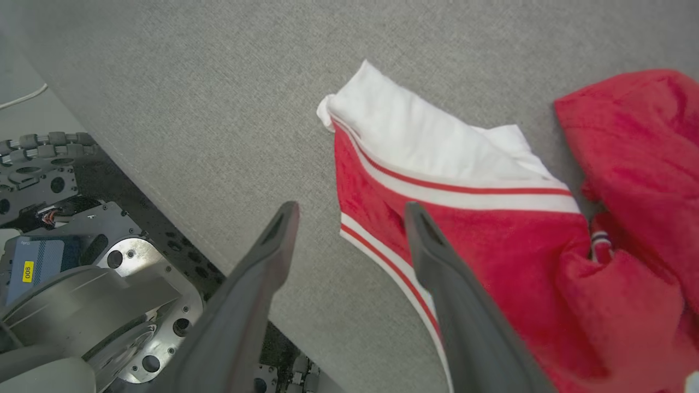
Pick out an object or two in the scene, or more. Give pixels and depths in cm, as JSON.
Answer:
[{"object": "garment", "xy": [491, 234], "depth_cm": 14.9}]

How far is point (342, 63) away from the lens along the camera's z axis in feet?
0.574

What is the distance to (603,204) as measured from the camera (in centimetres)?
16.5

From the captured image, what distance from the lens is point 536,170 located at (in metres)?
0.149

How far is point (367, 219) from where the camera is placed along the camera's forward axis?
0.555 ft

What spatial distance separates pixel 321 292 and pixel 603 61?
245mm

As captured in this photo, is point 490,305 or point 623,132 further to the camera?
point 623,132

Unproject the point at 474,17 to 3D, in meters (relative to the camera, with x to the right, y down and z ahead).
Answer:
(0.083, -0.116, 0.172)

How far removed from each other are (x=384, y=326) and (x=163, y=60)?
242 mm

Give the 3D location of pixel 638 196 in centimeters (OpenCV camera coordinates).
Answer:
(13.9, 0.2, 12.1)

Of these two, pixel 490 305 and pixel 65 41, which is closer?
pixel 490 305

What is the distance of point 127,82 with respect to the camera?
0.632 ft

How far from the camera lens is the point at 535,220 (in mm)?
143

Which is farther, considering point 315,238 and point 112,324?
point 112,324

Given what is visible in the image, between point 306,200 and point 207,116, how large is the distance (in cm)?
9.2

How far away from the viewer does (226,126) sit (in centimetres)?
18.4

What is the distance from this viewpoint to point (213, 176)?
0.612 ft

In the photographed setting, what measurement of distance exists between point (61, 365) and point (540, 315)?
1.210 feet
